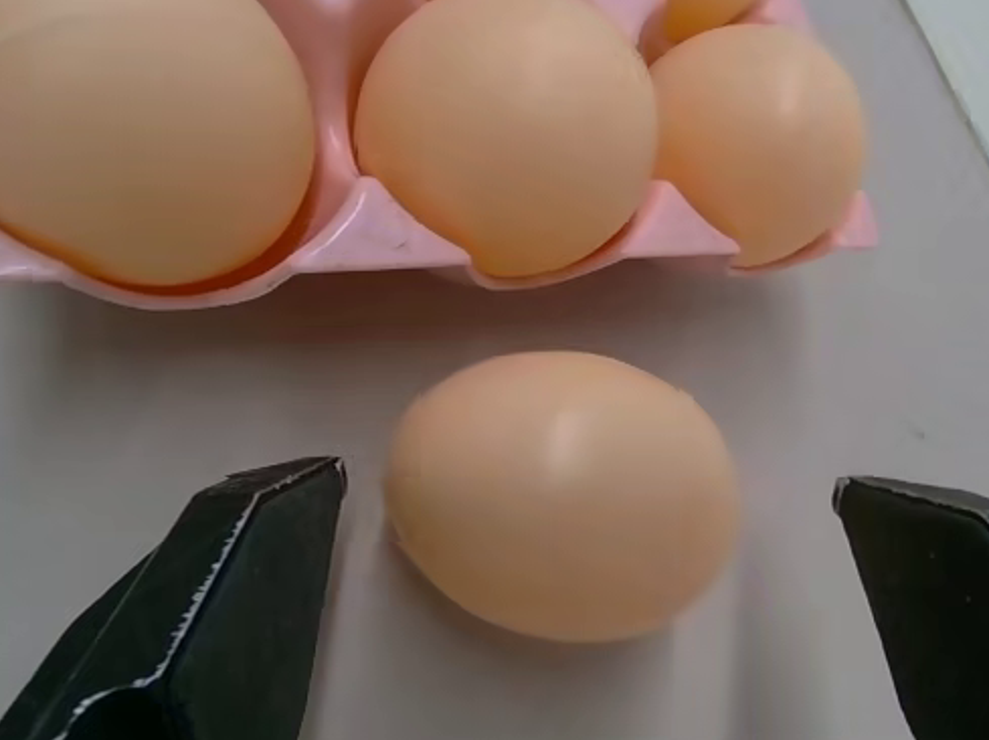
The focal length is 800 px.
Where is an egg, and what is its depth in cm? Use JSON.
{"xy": [506, 120], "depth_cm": 9.7}
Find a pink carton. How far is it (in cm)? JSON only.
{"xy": [336, 9], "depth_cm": 10.7}
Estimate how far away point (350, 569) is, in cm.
10.6
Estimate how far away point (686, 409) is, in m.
0.101
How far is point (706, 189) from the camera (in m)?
0.119
